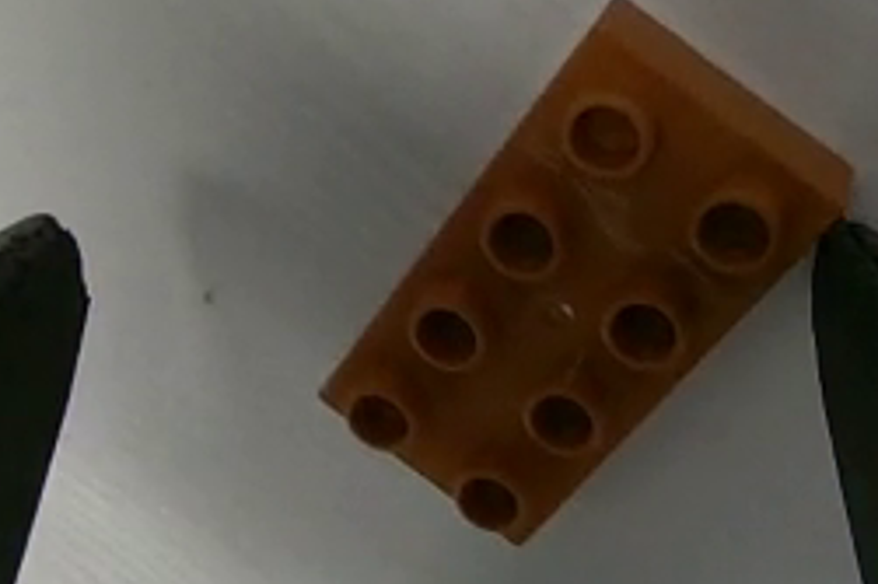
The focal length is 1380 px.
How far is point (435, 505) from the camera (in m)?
0.182
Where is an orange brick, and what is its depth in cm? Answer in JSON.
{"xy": [648, 204], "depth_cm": 14.1}
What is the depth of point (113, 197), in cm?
17.8
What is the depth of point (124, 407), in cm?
19.2
